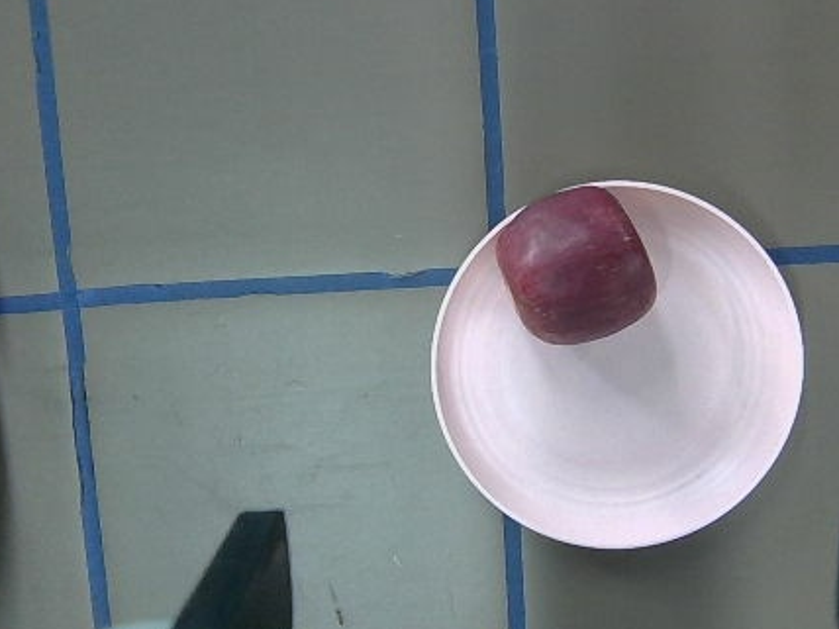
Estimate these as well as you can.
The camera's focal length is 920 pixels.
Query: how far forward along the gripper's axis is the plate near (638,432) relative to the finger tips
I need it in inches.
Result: 13.5 inches
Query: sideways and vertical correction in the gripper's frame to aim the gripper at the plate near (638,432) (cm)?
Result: right 6.0 centimetres; down 10.1 centimetres
